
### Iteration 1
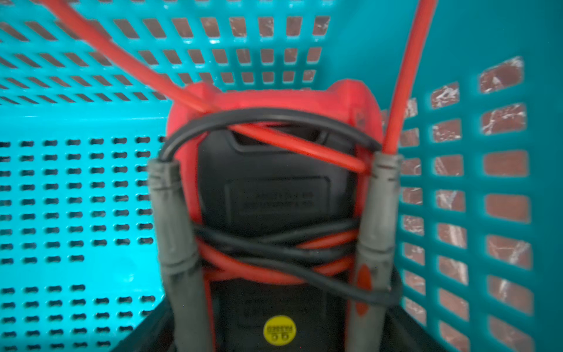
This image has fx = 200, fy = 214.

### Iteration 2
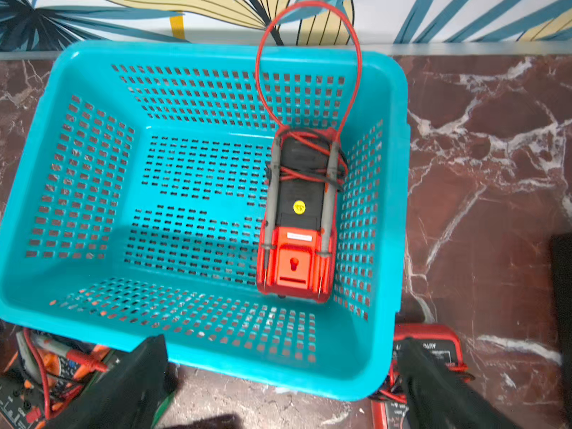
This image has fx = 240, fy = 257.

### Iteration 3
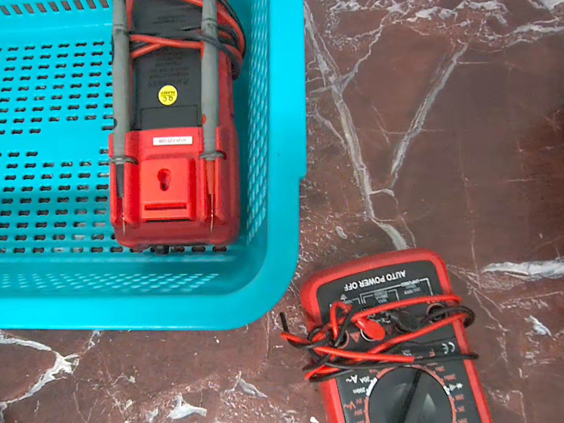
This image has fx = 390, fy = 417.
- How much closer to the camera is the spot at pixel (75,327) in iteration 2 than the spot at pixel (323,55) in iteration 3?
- 4.7 in
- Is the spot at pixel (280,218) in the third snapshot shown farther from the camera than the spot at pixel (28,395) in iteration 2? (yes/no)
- no
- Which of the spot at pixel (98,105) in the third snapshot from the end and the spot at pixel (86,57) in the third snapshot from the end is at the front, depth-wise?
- the spot at pixel (86,57) in the third snapshot from the end
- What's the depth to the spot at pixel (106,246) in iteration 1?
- roughly 5.2 in
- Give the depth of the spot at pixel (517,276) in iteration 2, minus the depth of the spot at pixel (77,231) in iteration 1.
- 5.5 in
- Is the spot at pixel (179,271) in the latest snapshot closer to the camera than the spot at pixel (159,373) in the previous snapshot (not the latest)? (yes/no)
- no
